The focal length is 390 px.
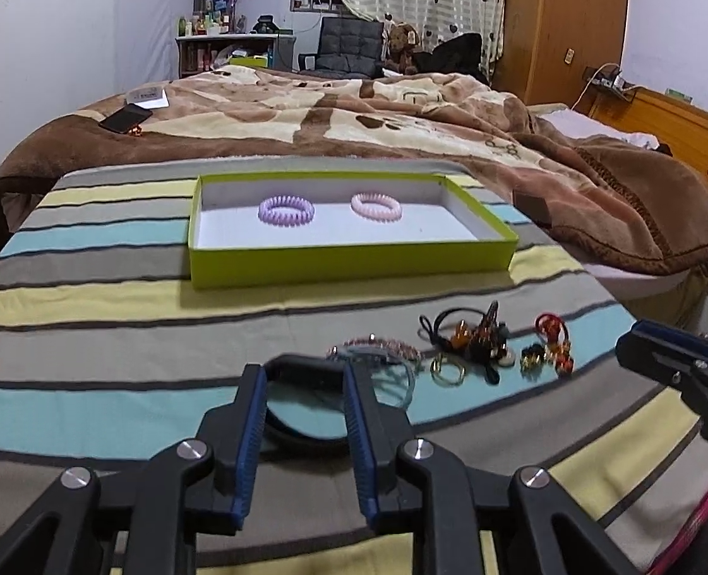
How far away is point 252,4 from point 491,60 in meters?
1.764

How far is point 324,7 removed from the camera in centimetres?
227.4

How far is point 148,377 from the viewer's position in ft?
0.639

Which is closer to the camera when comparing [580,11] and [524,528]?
[524,528]

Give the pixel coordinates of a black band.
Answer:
[301,367]

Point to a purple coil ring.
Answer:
[285,209]

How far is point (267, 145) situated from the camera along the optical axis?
71.7cm

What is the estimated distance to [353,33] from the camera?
2.239 m

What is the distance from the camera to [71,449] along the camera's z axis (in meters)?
0.144

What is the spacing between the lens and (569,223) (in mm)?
655

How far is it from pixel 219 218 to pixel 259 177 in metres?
0.063

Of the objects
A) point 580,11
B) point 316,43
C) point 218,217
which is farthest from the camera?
point 316,43

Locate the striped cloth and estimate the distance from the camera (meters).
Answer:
[88,296], 0.235 meters

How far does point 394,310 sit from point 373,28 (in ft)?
8.568

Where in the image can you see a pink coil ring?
[375,206]

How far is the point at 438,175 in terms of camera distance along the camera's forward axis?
17.21 inches

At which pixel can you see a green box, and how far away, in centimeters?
(347, 267), 28.8 centimeters

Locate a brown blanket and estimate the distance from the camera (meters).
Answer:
(372, 118), 0.960 meters

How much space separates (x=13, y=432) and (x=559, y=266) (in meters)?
0.465

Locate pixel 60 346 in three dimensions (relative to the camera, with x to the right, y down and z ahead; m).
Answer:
(-0.185, 0.040, 0.194)

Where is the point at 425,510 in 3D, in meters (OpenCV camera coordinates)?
(0.015, 0.042, 0.065)

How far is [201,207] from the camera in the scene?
349mm

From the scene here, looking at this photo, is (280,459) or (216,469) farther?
(280,459)
